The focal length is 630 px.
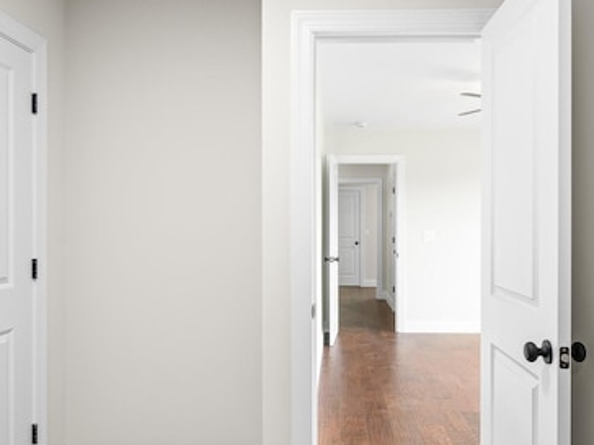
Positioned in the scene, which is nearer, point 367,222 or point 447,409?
point 447,409

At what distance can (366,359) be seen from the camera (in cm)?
600

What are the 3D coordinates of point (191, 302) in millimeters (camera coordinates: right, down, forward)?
(-521, 400, 3166)

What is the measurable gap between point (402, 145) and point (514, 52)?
18.8ft

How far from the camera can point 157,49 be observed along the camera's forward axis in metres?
3.20

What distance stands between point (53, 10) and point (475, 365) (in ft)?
14.4

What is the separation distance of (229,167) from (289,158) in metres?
0.72

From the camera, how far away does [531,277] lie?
181cm

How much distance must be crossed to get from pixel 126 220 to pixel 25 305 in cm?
63

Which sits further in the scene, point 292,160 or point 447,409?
point 447,409

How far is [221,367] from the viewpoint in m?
3.14

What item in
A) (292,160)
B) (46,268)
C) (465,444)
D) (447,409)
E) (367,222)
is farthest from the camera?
(367,222)

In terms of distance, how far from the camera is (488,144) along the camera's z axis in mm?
2250

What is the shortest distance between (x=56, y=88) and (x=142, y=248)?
0.86 meters

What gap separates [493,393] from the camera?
222cm

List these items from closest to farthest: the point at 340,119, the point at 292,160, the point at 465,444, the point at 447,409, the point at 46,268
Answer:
the point at 292,160 < the point at 46,268 < the point at 465,444 < the point at 447,409 < the point at 340,119

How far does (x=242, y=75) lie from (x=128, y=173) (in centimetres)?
74

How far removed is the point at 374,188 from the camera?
43.6 ft

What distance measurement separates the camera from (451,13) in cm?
249

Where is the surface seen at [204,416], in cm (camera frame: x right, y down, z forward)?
(-46, 97, 314)

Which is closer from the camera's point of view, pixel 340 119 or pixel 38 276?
pixel 38 276

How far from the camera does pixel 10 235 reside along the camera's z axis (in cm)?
271

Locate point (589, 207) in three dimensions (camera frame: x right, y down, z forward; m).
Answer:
(0.82, -0.04, 1.71)
